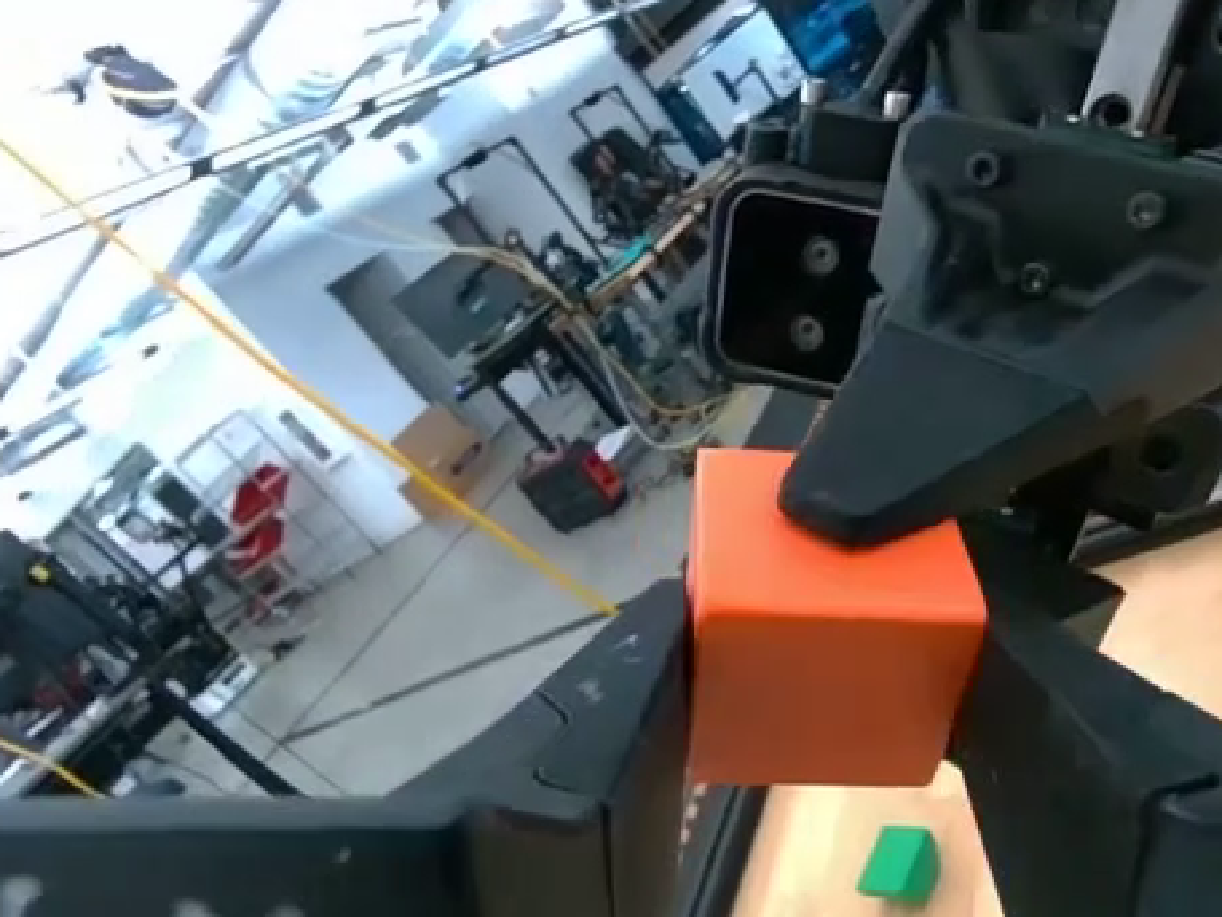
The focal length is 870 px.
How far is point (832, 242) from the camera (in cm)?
19.6
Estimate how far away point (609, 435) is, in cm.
483.6
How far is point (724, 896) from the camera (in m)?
0.523
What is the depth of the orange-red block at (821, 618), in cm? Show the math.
Real size ≈ 3.1 cm
Opposite edges: (695, 618), (984, 618)
Size in the image = 984 − 695 = 289 px
Depth = focal length × real size / size in the image = 870 × 3.1 / 289 = 9.3 cm
